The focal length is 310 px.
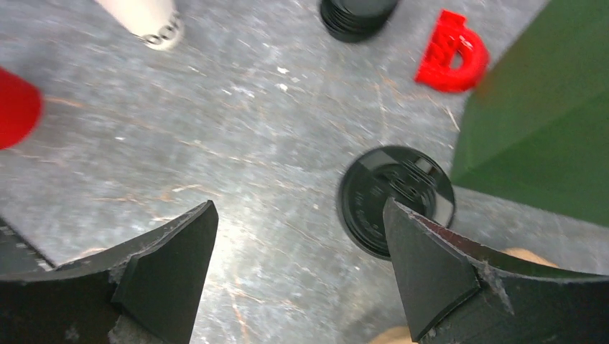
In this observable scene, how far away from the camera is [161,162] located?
0.38 metres

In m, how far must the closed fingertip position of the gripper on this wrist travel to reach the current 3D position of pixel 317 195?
0.21

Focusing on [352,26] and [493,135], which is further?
[352,26]

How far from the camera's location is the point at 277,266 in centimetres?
33.9

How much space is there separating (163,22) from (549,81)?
0.41 metres

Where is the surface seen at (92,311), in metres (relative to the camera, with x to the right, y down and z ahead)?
(-0.042, 0.028, 0.061)

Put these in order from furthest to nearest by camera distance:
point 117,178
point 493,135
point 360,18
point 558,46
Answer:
1. point 117,178
2. point 360,18
3. point 493,135
4. point 558,46

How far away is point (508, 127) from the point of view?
23.3cm

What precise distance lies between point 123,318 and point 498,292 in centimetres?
8.3

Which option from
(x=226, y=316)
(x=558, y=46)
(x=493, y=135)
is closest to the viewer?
(x=558, y=46)

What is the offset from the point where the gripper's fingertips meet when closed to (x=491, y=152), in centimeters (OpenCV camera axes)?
(15.6, -3.4, 10.3)

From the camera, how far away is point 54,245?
36.9cm

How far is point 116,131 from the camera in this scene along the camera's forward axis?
40.2 centimetres

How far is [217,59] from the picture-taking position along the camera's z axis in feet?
1.37

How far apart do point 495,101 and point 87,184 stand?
462 millimetres

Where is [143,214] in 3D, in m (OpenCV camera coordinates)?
(-0.190, 0.050, 0.368)

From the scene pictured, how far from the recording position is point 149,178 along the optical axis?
0.38 m

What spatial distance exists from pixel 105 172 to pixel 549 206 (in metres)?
0.51

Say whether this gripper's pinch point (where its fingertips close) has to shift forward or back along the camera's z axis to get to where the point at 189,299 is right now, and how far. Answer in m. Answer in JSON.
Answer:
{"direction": "back", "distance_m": 0.036}

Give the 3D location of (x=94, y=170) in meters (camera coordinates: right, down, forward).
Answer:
(-0.264, -0.004, 0.390)

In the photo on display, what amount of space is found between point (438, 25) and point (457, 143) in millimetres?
149

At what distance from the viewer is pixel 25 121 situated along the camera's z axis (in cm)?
40.4

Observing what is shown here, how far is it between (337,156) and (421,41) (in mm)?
189

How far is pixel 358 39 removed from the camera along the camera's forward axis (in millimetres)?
394

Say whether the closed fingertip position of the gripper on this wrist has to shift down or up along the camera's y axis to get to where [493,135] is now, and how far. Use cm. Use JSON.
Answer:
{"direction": "up", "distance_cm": 4.8}

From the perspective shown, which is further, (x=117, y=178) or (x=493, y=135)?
(x=117, y=178)

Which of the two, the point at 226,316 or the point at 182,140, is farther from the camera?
the point at 182,140
